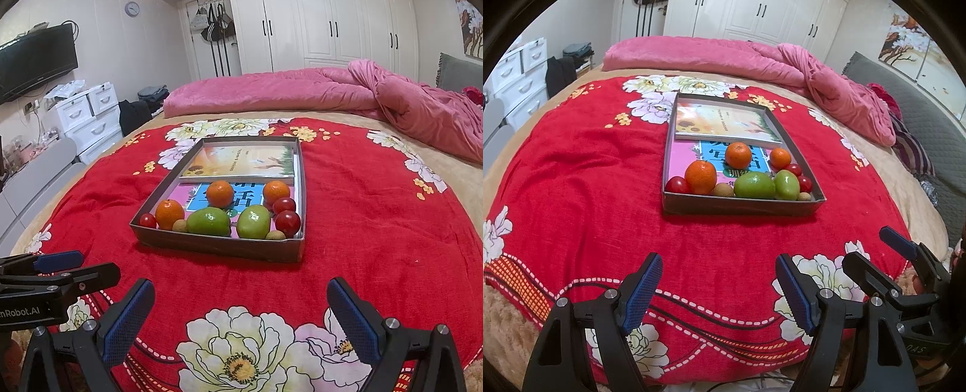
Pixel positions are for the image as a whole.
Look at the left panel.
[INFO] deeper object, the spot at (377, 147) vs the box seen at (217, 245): the spot at (377, 147)
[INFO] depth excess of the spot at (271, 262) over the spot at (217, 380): 4 inches
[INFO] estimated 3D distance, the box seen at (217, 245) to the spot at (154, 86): 109 inches
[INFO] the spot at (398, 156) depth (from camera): 14 inches
